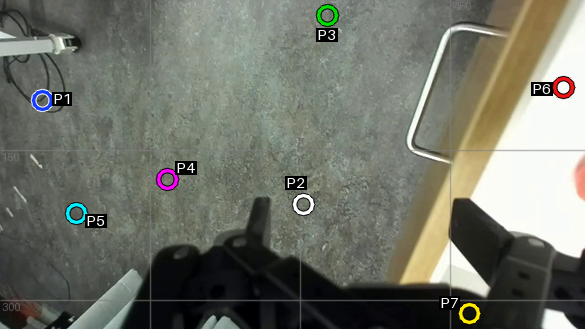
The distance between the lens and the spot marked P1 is 5.8 feet.
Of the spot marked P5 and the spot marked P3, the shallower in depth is the spot marked P3.
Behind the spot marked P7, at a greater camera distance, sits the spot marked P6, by 0.6 feet.
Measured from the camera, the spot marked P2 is 4.3 feet away.
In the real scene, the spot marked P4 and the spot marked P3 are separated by 3.4 feet, point to point.
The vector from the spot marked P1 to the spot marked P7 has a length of 7.2 feet.
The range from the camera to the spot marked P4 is 5.1 feet.
